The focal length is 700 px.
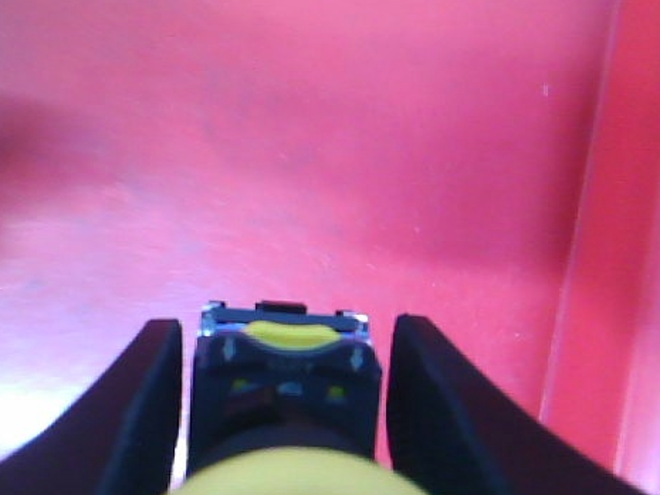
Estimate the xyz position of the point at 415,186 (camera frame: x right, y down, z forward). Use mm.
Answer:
(27, -19, 225)

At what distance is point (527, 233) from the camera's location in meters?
0.225

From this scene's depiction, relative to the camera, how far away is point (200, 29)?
0.729 ft

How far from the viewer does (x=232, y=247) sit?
22.6 centimetres

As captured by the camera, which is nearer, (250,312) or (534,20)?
(250,312)

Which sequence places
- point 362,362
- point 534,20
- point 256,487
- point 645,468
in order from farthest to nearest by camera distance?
1. point 534,20
2. point 645,468
3. point 362,362
4. point 256,487

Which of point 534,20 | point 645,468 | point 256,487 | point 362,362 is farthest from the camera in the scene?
point 534,20

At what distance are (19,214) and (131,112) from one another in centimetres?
5.0

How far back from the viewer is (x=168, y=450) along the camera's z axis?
10.6 centimetres

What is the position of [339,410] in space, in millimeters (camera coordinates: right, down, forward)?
(1, 22, 99)

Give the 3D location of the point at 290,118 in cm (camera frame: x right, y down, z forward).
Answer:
(-1.3, -4.2, 22.3)

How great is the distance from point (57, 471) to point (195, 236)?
0.510 feet

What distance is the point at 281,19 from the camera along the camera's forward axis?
0.222 m

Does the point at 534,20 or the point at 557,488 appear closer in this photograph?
the point at 557,488

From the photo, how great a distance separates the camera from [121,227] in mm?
225

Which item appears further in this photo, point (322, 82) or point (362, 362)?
point (322, 82)

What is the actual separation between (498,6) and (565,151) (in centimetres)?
5.0

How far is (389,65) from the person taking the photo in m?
0.223

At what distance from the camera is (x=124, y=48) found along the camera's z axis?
0.223 metres

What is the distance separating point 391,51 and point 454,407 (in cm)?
15.6

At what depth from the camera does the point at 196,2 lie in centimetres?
22.2

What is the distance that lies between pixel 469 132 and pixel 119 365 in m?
0.156
